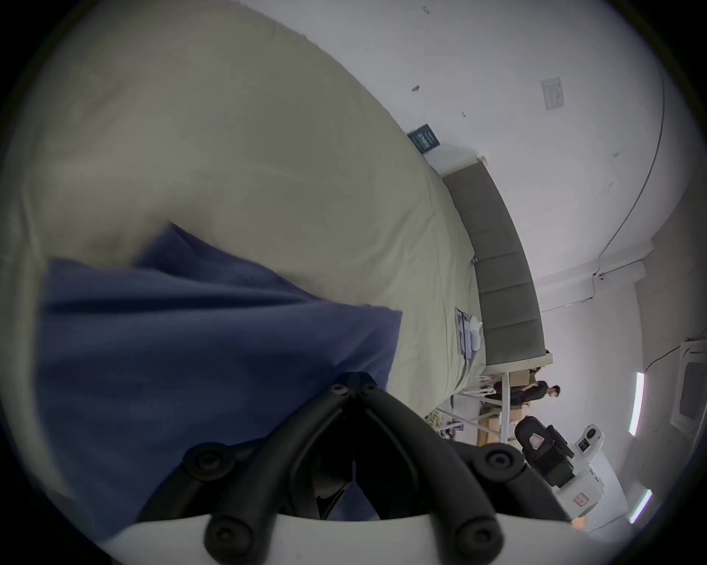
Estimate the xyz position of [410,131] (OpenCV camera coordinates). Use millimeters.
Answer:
(315, -838, 933)

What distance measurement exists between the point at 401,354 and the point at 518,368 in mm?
769

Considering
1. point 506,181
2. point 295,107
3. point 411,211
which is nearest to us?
point 295,107

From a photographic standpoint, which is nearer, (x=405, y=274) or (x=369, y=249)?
(x=369, y=249)

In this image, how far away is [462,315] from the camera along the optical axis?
2.095 feet

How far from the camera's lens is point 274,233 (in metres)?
0.154

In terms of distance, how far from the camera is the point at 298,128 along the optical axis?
0.651 feet

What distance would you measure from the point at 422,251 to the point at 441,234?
10.01 inches

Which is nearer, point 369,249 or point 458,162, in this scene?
point 369,249

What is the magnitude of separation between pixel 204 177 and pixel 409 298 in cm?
31.3

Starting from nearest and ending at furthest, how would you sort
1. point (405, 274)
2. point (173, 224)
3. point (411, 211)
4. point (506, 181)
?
point (173, 224) → point (405, 274) → point (411, 211) → point (506, 181)

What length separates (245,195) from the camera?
0.137 metres

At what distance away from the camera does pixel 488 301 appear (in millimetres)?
811

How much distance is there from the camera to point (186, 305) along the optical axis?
94 millimetres

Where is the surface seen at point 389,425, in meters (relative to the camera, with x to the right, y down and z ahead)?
(0.013, 0.053, 0.065)

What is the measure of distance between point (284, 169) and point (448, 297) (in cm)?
52.6

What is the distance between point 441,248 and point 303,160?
51.6 centimetres

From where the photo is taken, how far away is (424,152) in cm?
105.7

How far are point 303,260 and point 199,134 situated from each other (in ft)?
0.461

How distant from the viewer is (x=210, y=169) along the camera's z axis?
113 mm

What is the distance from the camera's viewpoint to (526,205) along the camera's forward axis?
131.1cm

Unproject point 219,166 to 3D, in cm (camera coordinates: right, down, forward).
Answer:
(-10.0, -8.7, 11.9)

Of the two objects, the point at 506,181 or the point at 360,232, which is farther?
the point at 506,181
